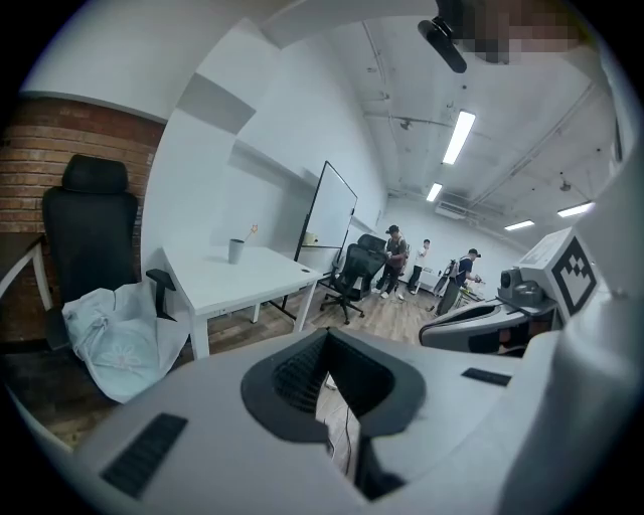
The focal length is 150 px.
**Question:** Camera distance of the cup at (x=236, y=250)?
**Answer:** The depth of the cup at (x=236, y=250) is 706 mm.

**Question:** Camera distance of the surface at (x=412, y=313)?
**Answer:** The depth of the surface at (x=412, y=313) is 2667 mm.

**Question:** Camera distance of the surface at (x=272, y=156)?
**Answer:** The depth of the surface at (x=272, y=156) is 1024 mm.

